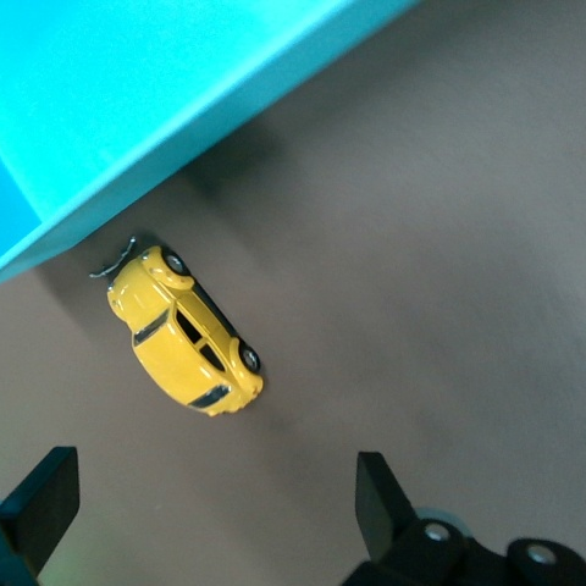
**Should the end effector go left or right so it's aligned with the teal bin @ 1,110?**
Left!

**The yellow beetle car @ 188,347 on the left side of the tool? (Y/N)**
Y

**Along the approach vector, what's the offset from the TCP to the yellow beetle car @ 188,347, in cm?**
That'd be 8.6 cm.

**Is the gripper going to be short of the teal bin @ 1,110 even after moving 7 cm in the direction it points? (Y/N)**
Y

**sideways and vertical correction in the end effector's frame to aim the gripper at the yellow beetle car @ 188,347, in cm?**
You'd move 2.1 cm to the left and 2.9 cm up.

